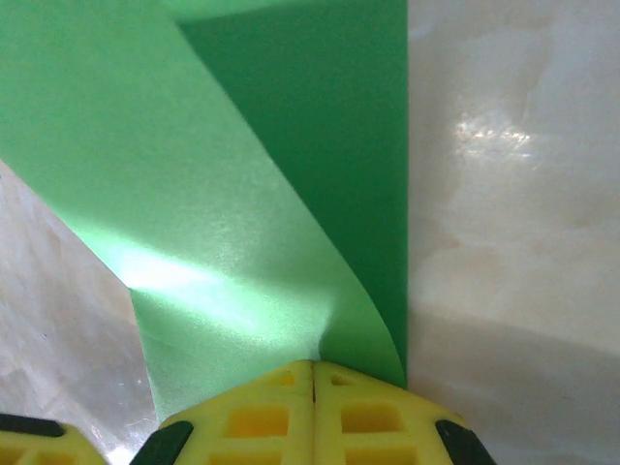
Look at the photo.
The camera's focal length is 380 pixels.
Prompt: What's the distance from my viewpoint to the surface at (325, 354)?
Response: approx. 8.8 cm

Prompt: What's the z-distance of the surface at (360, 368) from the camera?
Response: approx. 8.3 cm

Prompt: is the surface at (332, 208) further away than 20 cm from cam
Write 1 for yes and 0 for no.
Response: 0

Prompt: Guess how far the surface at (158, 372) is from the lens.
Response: approx. 13.7 cm

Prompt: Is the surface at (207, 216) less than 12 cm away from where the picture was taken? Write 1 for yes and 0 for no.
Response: 1

